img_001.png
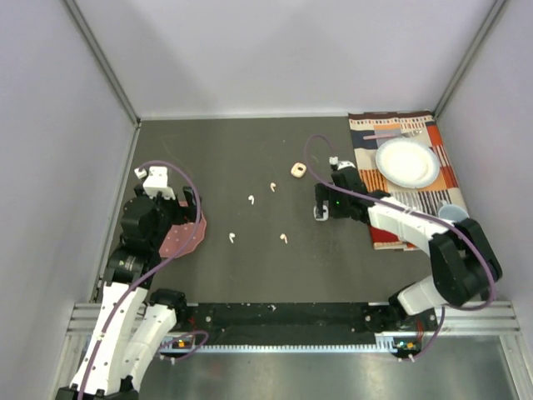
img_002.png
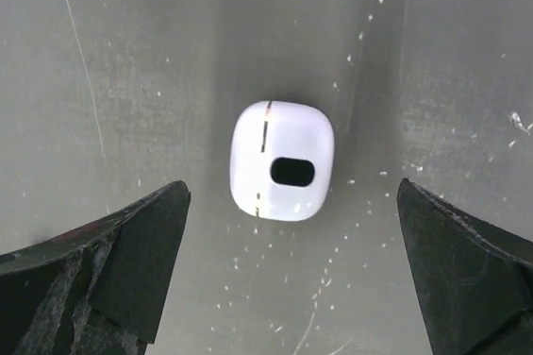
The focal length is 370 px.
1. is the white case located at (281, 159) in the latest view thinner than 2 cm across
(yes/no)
No.
